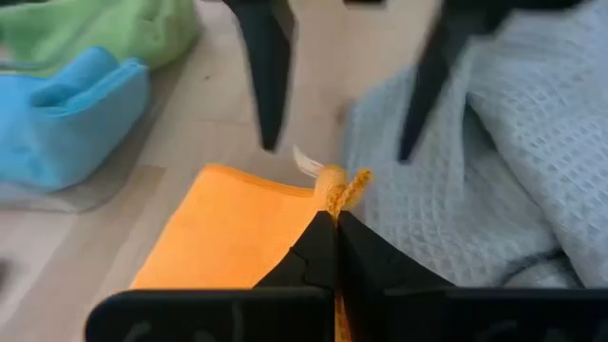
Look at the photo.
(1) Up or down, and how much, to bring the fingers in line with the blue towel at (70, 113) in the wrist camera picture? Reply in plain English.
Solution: In the end effector frame, the vertical misalignment between the approach axis and the blue towel at (70, 113) is 1.1 inches up.
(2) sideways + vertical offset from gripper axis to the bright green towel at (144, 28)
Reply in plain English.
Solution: The planar move that aligns the end effector with the bright green towel at (144, 28) is 5.8 inches left and 3.2 inches up.
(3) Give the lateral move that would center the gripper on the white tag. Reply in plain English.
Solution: To be in line with the white tag, the fingertips should slide 0.3 inches left.
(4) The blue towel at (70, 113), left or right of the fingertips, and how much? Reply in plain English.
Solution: The left-right offset of the blue towel at (70, 113) with respect to the end effector is 6.0 inches left.
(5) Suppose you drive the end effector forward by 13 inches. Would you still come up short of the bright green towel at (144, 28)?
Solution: no
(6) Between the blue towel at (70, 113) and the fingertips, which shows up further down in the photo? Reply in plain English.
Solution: The fingertips are further down in the photo.
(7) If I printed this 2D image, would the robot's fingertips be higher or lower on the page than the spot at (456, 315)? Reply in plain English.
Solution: In the 2D image, the robot's fingertips appear higher than the spot at (456, 315).
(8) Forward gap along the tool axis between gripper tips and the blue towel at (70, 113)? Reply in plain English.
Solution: In the pointing direction, the distance still to close between the jaws and the blue towel at (70, 113) is 3.4 inches.
